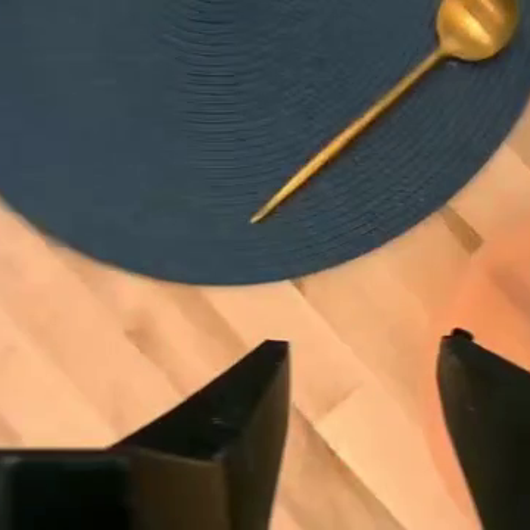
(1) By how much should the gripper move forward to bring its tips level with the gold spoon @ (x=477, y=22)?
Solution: roughly 0.176 m
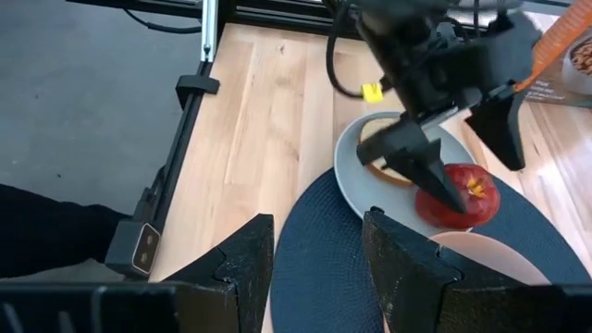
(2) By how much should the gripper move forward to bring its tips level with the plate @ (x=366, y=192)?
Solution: roughly 0.250 m
